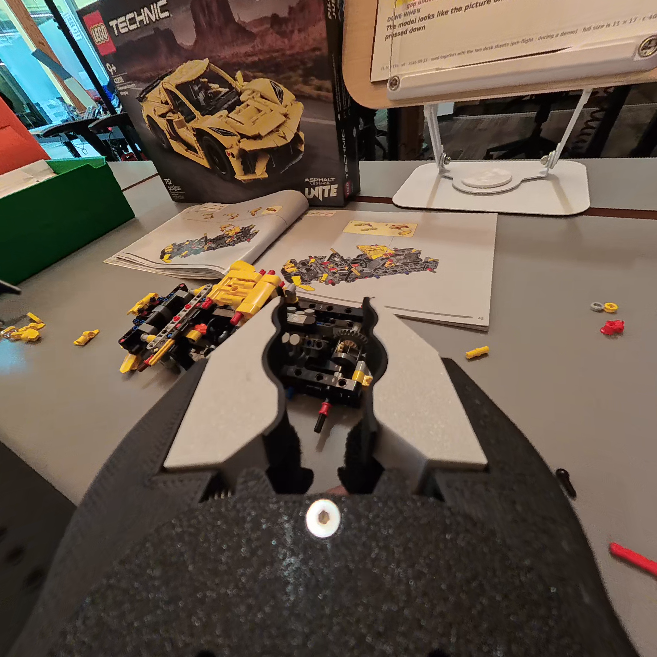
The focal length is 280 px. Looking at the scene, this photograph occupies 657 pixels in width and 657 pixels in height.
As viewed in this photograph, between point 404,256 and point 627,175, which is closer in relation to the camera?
point 404,256

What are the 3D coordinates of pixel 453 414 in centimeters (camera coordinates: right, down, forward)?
(3.3, 2.3, 7.3)

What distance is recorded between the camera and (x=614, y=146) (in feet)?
5.957

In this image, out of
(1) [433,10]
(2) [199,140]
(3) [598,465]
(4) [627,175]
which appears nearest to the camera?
(3) [598,465]

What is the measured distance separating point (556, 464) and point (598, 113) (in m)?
1.711

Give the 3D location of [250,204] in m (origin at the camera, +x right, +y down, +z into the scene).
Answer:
(-0.129, -0.206, 0.456)

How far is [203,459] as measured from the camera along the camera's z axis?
6.3cm

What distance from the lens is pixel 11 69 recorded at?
12.768 ft

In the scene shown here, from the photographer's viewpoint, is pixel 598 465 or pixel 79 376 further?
pixel 79 376

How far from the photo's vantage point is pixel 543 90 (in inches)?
9.70

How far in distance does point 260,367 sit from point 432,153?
9.432 feet

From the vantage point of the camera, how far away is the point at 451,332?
0.224 meters

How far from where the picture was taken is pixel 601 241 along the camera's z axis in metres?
0.268

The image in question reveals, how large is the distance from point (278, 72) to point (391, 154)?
1.385m

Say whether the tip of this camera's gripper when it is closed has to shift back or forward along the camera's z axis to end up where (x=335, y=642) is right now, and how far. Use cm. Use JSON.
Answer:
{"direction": "back", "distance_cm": 11.5}

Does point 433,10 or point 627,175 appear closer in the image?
point 433,10

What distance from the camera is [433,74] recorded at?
26.3 centimetres

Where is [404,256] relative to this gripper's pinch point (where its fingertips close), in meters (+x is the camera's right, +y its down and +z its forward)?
(0.085, -0.064, 0.151)

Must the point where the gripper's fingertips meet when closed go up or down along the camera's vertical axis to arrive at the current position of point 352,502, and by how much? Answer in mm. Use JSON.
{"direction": "down", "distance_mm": 48}

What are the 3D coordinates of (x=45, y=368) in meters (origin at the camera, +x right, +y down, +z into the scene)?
(-0.284, 0.040, 0.277)

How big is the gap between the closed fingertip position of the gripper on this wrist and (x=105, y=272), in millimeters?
411

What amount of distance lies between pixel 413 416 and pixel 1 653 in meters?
0.202

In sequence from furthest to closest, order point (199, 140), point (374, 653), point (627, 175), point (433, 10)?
point (199, 140) > point (627, 175) > point (433, 10) > point (374, 653)

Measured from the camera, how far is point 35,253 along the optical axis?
426 millimetres

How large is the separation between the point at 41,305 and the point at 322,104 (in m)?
0.445

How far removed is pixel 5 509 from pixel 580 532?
27.4cm

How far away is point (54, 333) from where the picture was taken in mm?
317
